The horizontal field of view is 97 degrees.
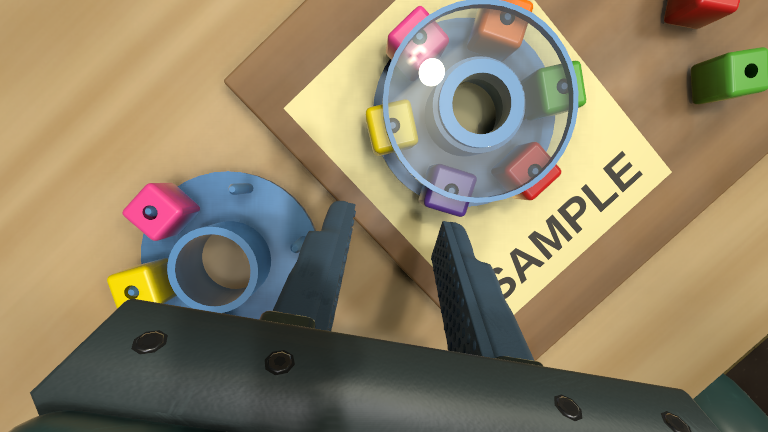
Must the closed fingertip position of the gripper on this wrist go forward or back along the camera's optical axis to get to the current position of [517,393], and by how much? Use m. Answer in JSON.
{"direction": "back", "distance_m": 0.092}

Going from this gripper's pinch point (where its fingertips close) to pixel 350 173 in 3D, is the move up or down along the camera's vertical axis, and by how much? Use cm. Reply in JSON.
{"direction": "up", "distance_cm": 3.2}

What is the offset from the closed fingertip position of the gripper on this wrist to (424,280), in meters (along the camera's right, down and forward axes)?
(0.021, 0.034, 0.061)

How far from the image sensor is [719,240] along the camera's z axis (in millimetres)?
228

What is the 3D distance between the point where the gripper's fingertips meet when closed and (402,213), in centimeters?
5.6

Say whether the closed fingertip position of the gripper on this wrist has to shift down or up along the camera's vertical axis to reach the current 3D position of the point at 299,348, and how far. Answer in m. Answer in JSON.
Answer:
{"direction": "down", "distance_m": 0.016}

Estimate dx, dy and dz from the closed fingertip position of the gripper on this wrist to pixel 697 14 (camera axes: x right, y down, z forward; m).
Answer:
(0.169, -0.119, 0.036)

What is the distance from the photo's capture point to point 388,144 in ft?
0.572

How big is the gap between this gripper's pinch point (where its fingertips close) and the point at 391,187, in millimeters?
58

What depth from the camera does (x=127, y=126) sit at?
20.3 centimetres

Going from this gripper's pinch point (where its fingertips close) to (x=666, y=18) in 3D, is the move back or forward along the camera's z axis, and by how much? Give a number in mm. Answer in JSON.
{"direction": "forward", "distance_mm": 47}

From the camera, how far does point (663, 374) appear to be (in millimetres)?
236

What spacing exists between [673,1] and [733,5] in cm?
2.7

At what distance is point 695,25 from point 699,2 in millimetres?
23

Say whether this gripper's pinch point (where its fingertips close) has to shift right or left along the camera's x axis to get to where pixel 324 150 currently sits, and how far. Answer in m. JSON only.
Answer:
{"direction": "left", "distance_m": 0.040}

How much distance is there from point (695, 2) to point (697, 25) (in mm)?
24

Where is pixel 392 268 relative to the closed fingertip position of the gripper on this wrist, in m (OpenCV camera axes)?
(0.001, 0.027, 0.067)

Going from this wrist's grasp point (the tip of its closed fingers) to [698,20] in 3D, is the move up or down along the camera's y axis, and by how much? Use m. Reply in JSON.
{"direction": "up", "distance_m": 0.118}

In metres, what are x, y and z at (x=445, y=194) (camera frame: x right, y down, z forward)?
(0.031, -0.011, 0.174)

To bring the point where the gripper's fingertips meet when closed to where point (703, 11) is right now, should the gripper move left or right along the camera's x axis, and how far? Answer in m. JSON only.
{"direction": "right", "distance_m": 0.169}
